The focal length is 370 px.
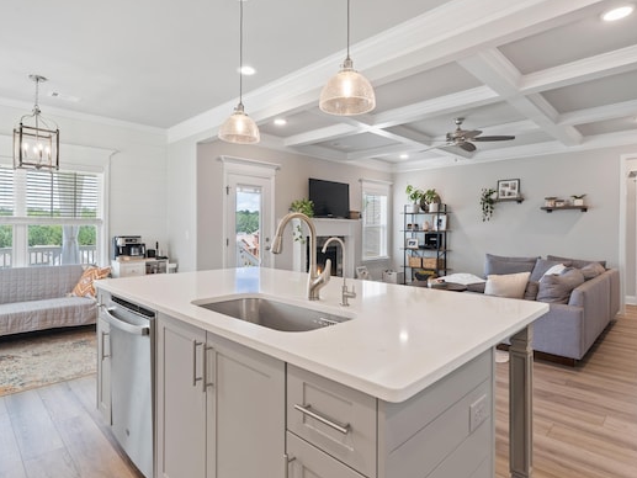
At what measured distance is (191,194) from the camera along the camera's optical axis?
4.98 meters

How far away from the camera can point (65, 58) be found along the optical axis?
3.15 m

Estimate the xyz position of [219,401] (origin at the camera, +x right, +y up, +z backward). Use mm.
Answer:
(-361, -590, -1370)

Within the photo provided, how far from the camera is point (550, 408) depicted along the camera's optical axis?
268cm

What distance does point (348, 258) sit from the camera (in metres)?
7.13

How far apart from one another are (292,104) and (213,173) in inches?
77.1

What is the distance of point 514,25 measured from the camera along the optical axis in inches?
87.2

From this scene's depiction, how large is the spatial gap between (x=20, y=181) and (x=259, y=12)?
3.72m

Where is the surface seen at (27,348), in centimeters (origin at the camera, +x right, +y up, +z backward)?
(-297, -111, -375)

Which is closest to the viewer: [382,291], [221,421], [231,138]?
[221,421]

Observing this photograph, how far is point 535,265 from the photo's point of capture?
228 inches

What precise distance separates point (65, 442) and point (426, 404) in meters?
2.25

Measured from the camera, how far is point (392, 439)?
91 centimetres

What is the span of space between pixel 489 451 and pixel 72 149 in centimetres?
522

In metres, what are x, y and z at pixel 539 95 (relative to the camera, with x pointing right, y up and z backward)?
(2.23, 1.46, -3.83)

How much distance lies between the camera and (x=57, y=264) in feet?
15.2

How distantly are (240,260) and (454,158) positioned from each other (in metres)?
4.35

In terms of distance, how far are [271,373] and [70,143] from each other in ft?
15.7

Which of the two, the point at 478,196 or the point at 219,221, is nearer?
the point at 219,221

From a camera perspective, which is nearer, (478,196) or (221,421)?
(221,421)

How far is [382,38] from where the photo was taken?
9.07 ft

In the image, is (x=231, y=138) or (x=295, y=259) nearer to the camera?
(x=231, y=138)

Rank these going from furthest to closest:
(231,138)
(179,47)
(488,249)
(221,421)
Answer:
(488,249), (179,47), (231,138), (221,421)
